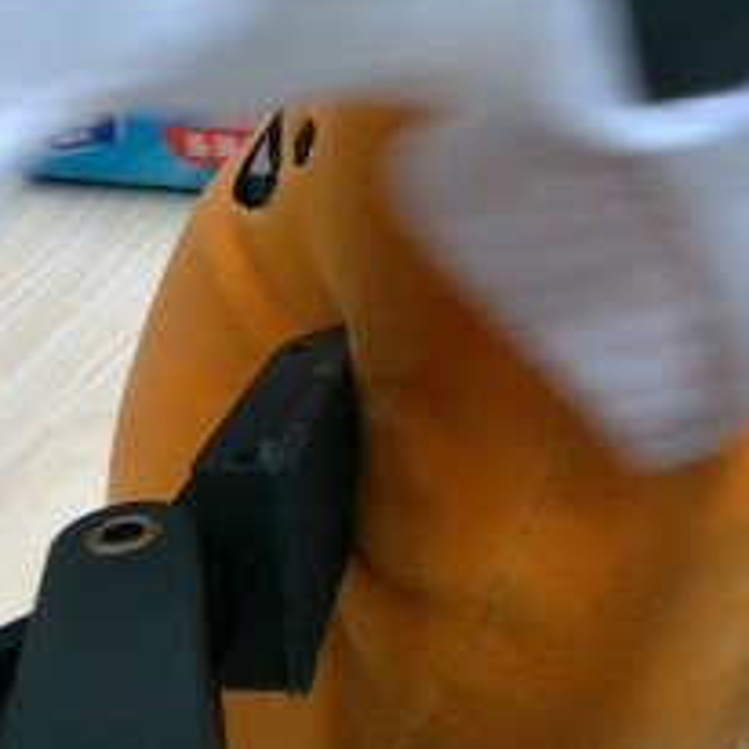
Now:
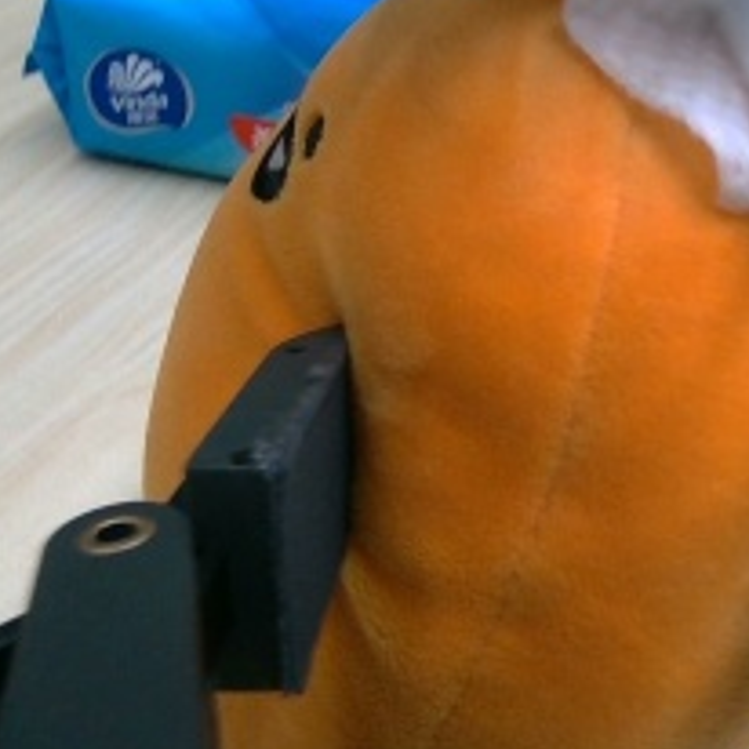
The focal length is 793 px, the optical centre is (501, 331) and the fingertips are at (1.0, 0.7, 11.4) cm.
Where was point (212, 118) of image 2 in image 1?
[144, 130]
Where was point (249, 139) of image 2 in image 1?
[184, 148]
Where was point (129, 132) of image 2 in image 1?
[66, 154]
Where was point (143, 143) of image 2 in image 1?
[81, 163]
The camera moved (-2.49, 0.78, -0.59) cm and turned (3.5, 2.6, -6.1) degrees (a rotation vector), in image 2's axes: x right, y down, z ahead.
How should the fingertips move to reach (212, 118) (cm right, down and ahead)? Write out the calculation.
Match in image 1: (144, 130)
Lens distortion: small
Corrected for the turn = (144, 130) rotated by (-3.5, -2.6, 6.1) degrees = (127, 138)
Disparity in x = 127 - 212 = -85 px
Pixels from centre = 127 - 501 = -374 px
Depth = (focal length * move right - pixels from centre * move ahead) / disparity = (793 * (-2.49) - (-374) * (-0.59)) / (-85) = (-1974.57 - 220.66) / (-85) = -2195.23 / (-85) = 25.8 cm
Right of the camera = (x - centre x) * depth / focal length = (212 - 501) * 25.8 / 793 = -9.4 cm
Down from the camera = (y - centre y) * depth / focal length = (118 - 331) * 25.8 / 793 = -6.9 cm
Offset = (right, down, depth) - fingertips = (-9.4, -6.9, 25.8) - (1.0, 0.7, 11.4) = (-10.4, -7.6, 14.4) cm
If I closed now, would that point be between the fingertips? no
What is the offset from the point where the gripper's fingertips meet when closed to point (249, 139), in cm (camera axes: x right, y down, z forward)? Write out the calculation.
Match in image 1: (184, 148)
Lens distortion: small
Corrected for the turn = (184, 148) rotated by (-3.5, -2.6, 6.1) degrees = (165, 161)
Disparity in x = 165 - 249 = -84 px
Pixels from centre = 165 - 501 = -336 px
Depth = (focal length * move right - pixels from centre * move ahead) / disparity = (793 * (-2.49) - (-336) * (-0.59)) / (-84) = (-1974.57 - 198.24) / (-84) = -2172.81 / (-84) = 25.9 cm
Right of the camera = (x - centre x) * depth / focal length = (249 - 501) * 25.9 / 793 = -8.2 cm
Down from the camera = (y - centre y) * depth / focal length = (139 - 331) * 25.9 / 793 = -6.3 cm
Offset = (right, down, depth) - fingertips = (-8.2, -6.3, 25.9) - (1.0, 0.7, 11.4) = (-9.2, -7.0, 14.5) cm
If I closed now, would that point be between the fingertips? no
